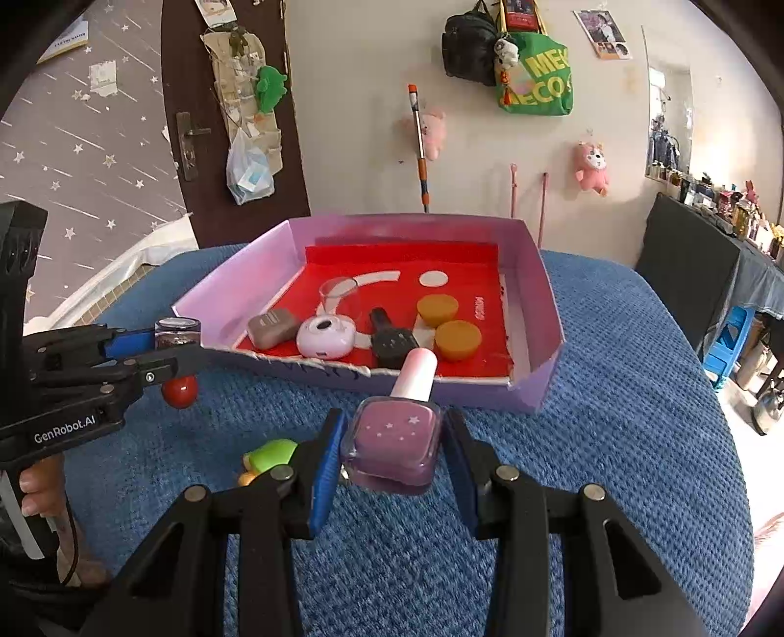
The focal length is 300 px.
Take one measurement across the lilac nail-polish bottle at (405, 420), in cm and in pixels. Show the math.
Actual size ≈ 3.3 cm
Edges: (356, 413), (440, 425)
Apparent size = √((440 - 356)² + (425 - 413)²) = 85 px
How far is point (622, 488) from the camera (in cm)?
13.5
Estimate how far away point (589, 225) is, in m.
1.146
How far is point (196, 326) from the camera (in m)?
0.147
